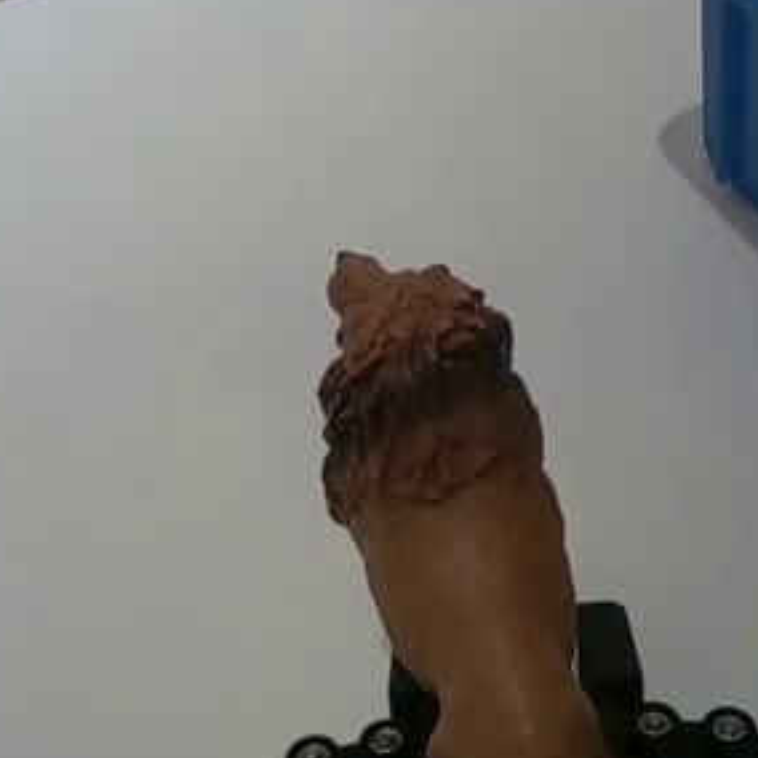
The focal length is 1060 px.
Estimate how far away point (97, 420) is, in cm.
23.0
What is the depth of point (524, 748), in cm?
12.9
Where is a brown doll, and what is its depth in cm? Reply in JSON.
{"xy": [436, 481], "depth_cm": 14.2}
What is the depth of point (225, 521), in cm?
21.5
